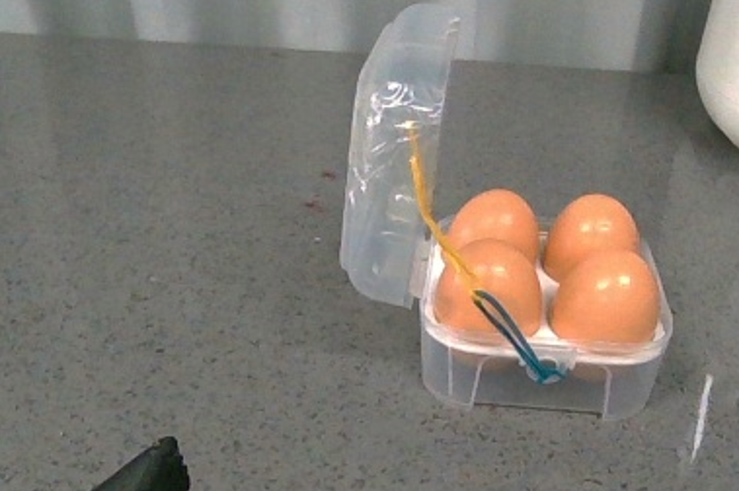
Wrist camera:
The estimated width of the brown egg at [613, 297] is 1.6 inches.
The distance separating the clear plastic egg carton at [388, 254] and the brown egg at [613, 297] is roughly 3.4 inches.
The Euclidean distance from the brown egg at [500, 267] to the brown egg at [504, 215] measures 1.7 inches.
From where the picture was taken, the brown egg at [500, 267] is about 11.7 inches away.
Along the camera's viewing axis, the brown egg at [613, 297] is 11.6 inches out.
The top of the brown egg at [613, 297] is 2.3 inches above the table.
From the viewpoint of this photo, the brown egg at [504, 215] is 13.1 inches away.
